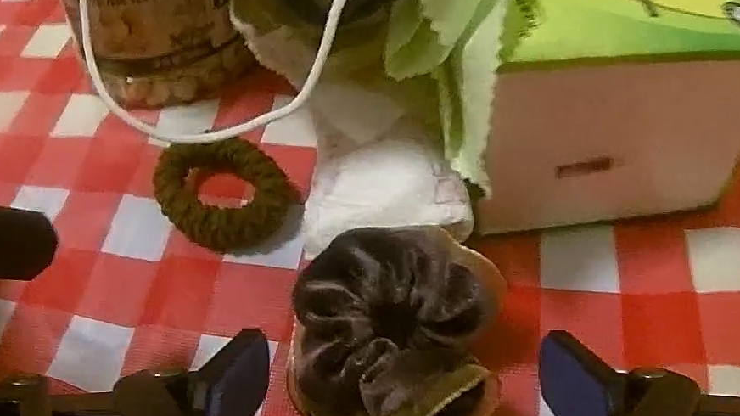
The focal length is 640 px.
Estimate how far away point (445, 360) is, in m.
0.151
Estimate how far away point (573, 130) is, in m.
0.175
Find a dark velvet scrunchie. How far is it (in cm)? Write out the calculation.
Location: (388, 309)
Edge pixels: (296, 380), (455, 259)
Span in the image = √((455 - 296)² + (380 - 259)²) = 200 px
Physical span ≈ 5.3 cm
Distance = focal length · physical span / span in the image = 640 · 5.3 / 200 = 17.0 cm
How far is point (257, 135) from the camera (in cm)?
25.1
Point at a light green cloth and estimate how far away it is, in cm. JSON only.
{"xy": [454, 30], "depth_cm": 15.8}
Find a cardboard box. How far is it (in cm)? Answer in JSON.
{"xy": [638, 87], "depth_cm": 16.3}
